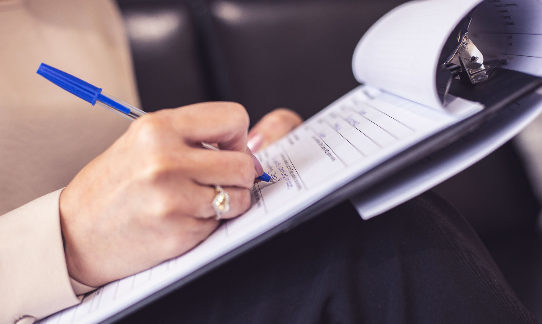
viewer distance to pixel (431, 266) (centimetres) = 21
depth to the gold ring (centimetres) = 19
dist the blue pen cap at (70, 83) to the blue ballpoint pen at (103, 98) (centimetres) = 2
